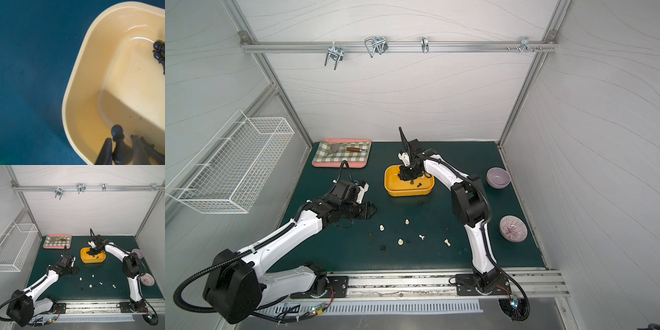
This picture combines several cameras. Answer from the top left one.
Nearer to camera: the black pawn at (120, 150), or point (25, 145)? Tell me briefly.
The black pawn at (120, 150), by the look of it.
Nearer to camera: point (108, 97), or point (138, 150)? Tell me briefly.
Point (138, 150), by the look of it.
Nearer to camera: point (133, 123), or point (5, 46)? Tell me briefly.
Point (133, 123), by the look of it.
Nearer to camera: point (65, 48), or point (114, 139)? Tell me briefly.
Point (114, 139), by the look of it.
